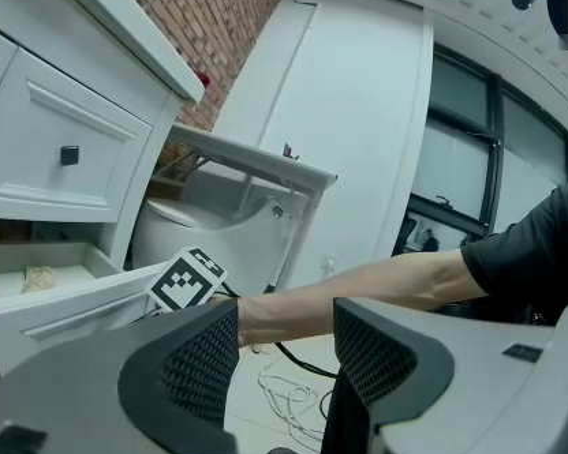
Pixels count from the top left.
From the look of it, the surface at [279, 82] is 1.228m from the camera.
The distance of the surface at [337, 130] from the surface at [469, 205] is about 1.333m.
The distance from the camera to the surface at [321, 66] comes out to 1.178m.
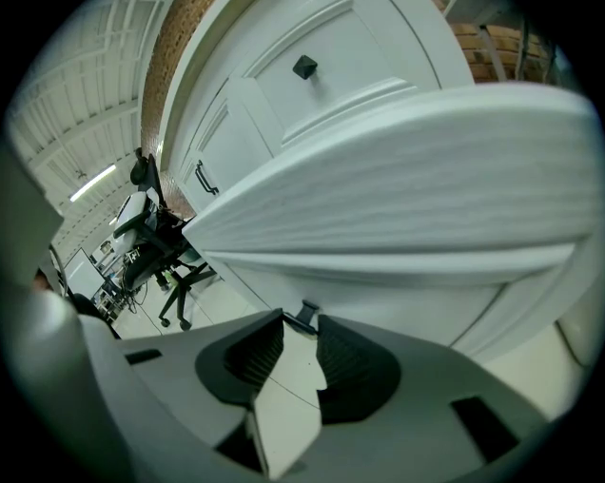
From the look of it, the surface at [236, 182] is 0.355m from the camera.
The distance of the surface at [246, 118] from the surface at [236, 182] is about 0.174m.
The distance from the camera to the surface at [191, 186] comes out to 0.500m.
